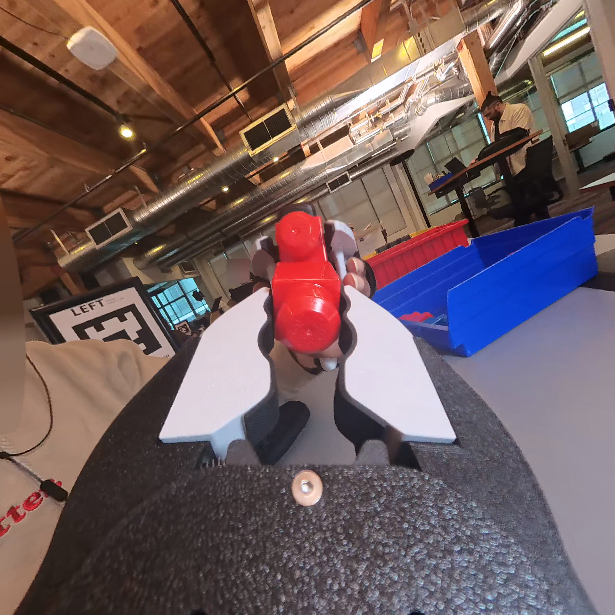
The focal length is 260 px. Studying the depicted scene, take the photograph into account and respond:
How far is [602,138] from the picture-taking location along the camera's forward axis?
4.472 m

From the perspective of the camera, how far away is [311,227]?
5.09 inches

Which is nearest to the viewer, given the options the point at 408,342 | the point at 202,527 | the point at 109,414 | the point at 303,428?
the point at 202,527

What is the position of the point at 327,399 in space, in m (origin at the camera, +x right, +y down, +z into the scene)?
(0.033, 0.151, 0.424)

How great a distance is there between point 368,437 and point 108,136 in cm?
434.3

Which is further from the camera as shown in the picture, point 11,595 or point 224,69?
point 224,69

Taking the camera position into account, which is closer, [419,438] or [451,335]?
[419,438]

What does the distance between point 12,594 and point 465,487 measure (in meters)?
0.329

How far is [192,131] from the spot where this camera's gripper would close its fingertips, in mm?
4061

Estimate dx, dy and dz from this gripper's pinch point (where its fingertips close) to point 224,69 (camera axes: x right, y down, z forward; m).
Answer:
(-0.949, -2.701, 2.791)

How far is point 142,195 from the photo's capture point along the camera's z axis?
3839 millimetres

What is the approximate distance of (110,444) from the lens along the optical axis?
2.39 inches

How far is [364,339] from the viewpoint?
0.305 ft

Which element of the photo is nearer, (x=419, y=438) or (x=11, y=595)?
(x=419, y=438)

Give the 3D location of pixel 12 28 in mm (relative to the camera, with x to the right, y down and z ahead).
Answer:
(-2095, -1985, 1835)

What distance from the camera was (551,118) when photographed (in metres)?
4.056

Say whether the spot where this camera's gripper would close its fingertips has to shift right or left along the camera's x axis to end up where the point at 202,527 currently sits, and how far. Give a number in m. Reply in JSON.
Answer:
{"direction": "left", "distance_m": 0.018}

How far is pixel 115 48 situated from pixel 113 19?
18.23 inches

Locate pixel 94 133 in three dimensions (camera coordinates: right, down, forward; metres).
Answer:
(-2.437, -1.987, 2.945)

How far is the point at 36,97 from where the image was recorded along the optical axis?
2.355m

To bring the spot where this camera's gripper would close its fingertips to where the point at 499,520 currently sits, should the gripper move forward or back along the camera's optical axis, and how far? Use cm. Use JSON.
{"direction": "back", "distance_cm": 9.6}

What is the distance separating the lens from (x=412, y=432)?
0.207ft

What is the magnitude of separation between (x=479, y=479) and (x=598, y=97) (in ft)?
23.989

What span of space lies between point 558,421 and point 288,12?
403.5 centimetres

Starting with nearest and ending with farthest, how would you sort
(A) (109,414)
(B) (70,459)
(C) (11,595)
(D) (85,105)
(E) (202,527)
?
(E) (202,527)
(C) (11,595)
(B) (70,459)
(A) (109,414)
(D) (85,105)

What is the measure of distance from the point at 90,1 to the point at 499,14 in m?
4.210

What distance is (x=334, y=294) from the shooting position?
11.9cm
